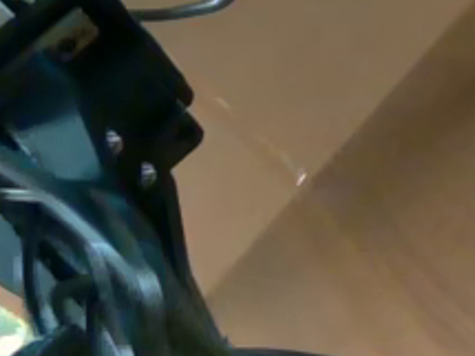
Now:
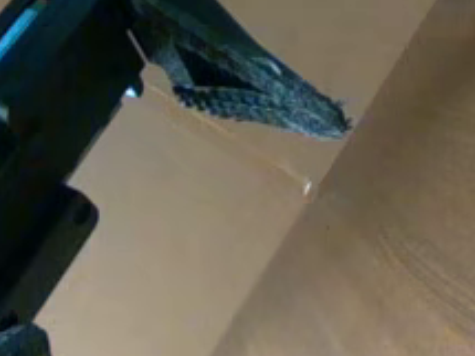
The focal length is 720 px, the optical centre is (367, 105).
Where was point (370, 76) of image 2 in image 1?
[381, 80]
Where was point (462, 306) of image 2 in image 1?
[447, 323]
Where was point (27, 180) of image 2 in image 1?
moved
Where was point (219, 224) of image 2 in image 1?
[210, 200]
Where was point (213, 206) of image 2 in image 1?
[206, 182]
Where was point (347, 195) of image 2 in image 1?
[342, 194]
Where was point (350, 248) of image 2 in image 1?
[338, 247]
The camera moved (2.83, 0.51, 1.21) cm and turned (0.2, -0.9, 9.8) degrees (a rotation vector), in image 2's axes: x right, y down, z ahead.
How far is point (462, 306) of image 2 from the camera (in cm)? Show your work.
Match in image 1: (447, 323)
Lens distortion: small
With the camera's turn undone = (447, 323) rotated by (-0.2, 0.9, -9.8) degrees = (495, 308)
Shift in x = 495 - 462 = 33 px
Pixels from centre = 495 - 367 = 128 px
Depth = (focal length * move right - pixels from centre * move ahead) / shift = (720 * 2.83 - 128 * 1.21) / 33 = (2037.6 - 154.88) / 33 = 1882.72 / 33 = 57.1 cm
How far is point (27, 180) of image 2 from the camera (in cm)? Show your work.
Match in image 1: it moved, so can't triangulate
Depth by eye ~ 21.4 cm
